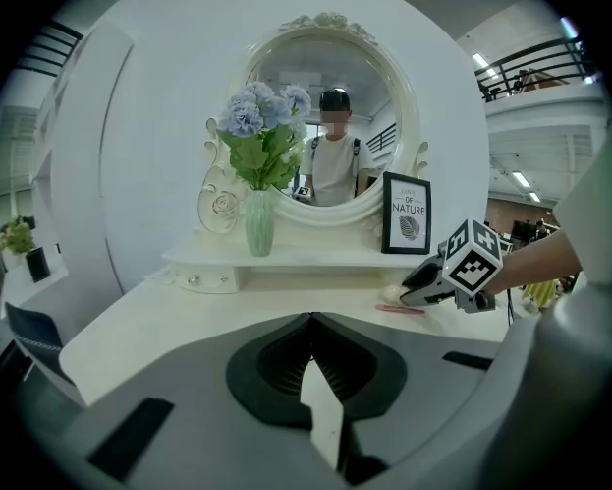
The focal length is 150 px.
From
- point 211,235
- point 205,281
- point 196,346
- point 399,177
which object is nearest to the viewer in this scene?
point 196,346

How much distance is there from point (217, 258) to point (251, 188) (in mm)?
153

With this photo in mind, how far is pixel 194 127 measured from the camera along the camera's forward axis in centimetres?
28.6

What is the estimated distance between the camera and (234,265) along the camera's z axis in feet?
0.867

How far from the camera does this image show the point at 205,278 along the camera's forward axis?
10.88 inches

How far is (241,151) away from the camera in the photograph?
0.183 meters

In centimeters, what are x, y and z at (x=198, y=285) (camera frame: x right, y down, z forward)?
(-23.4, 9.0, 27.9)

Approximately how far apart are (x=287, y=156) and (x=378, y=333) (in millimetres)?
398

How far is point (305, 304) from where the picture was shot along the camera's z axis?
29.2 centimetres

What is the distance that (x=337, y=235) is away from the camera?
15.45 inches

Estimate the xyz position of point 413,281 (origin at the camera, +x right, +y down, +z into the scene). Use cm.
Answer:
(23.2, 8.1, 27.8)

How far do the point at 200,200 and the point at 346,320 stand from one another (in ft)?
1.389

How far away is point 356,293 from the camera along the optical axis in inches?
13.12

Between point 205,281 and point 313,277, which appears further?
point 313,277

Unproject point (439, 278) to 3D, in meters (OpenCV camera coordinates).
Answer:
(0.231, 0.060, 0.203)

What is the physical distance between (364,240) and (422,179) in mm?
239

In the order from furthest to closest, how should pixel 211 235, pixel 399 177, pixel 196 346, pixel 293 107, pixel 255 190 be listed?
pixel 211 235 > pixel 399 177 > pixel 255 190 > pixel 293 107 > pixel 196 346

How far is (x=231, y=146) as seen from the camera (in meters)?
0.183

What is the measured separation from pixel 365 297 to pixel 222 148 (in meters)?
0.498

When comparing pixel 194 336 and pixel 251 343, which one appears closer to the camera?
pixel 251 343

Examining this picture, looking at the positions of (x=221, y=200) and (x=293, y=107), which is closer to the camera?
(x=293, y=107)

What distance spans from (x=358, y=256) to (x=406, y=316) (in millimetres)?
164

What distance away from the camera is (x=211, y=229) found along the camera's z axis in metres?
0.359
